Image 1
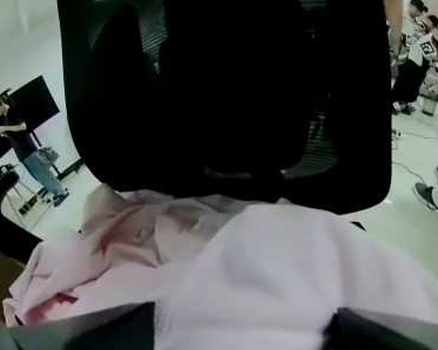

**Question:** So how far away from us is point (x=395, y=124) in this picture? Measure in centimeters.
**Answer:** About 146 cm from the camera.

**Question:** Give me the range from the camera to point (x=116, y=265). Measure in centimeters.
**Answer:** It's 17 cm away.

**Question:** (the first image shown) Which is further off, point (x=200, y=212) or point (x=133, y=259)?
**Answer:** That's point (x=200, y=212).

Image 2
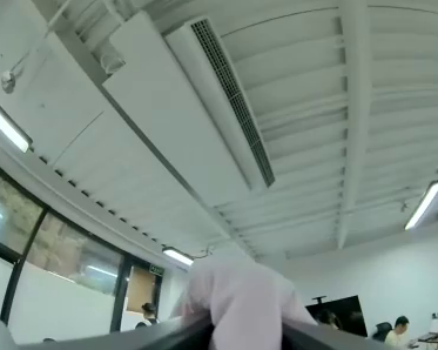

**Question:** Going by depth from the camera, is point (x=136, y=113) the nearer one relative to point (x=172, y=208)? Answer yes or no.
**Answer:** yes

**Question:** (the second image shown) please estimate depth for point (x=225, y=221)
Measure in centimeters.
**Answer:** Close to 258 cm.

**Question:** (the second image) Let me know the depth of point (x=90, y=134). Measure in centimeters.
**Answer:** 169 cm or so.

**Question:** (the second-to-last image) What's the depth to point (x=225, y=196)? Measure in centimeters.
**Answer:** Somewhere near 27 cm.

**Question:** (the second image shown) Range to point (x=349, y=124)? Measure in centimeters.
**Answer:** It's roughly 140 cm from the lens.

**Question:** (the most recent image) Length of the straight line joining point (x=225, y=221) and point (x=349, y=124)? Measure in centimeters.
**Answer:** ~200 cm

